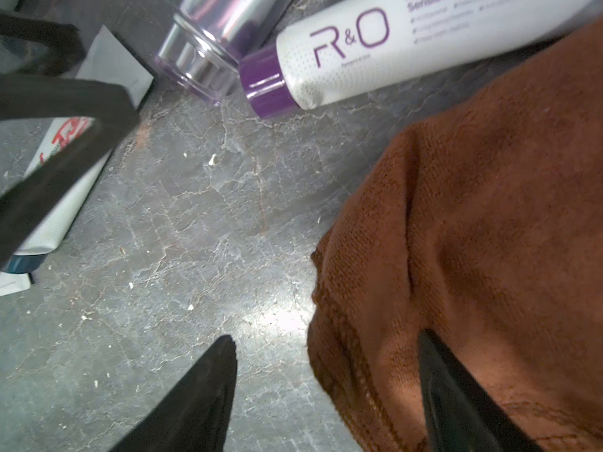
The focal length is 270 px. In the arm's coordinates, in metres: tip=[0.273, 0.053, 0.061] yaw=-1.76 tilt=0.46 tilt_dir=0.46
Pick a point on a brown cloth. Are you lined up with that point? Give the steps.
Brown cloth: pixel (521, 232)
Spot straight below the gripper: (353, 297)
Offset right in the image ≈ 0.066 m
Offset up in the image ≈ 0.043 m
Image right, in the arm's axes = (cos(yaw), sin(yaw)) = (cos(-1.76), sin(-1.76)) = (-0.188, -0.982)
Image up, in the arm's axes = (-sin(yaw), cos(yaw)) = (0.982, -0.188)
Move = offset right × image right + offset up × image up = 0.066 × (-0.188, -0.982) + 0.043 × (0.982, -0.188) = (0.030, -0.073) m
New position = tip + move = (0.273, 0.053) + (0.030, -0.073) = (0.303, -0.020) m
Length of the move = √(0.030² + (-0.073)²) = 0.079 m
Lined up (within 0.02 m)? 0.079 ≥ 0.02, so no
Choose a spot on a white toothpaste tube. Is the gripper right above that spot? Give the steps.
White toothpaste tube: pixel (415, 26)
Spot straight below the gripper: (353, 297)
Offset right in the image ≈ 0.027 m
Offset up in the image ≈ 0.115 m
Image right, in the arm's axes = (cos(yaw), sin(yaw)) = (cos(-1.76), sin(-1.76)) = (-0.188, -0.982)
Image up, in the arm's axes = (-sin(yaw), cos(yaw)) = (0.982, -0.188)
Move = offset right × image right + offset up × image up = 0.027 × (-0.188, -0.982) + 0.115 × (0.982, -0.188) = (0.108, -0.048) m
New position = tip + move = (0.273, 0.053) + (0.108, -0.048) = (0.381, 0.005) m
Length of the move = √(0.108² + (-0.048)²) = 0.118 m
Lined up (within 0.02 m)? 0.118 ≥ 0.02, so no
